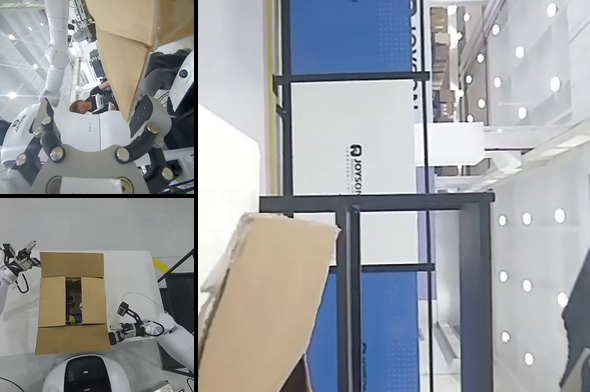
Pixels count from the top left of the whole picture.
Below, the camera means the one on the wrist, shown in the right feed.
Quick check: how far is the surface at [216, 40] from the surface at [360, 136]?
1.26 meters

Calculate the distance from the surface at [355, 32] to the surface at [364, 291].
1.90 meters

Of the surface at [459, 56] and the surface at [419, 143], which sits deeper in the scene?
the surface at [459, 56]

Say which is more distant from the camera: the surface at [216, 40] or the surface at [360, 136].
the surface at [360, 136]

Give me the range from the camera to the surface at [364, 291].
3.13 meters

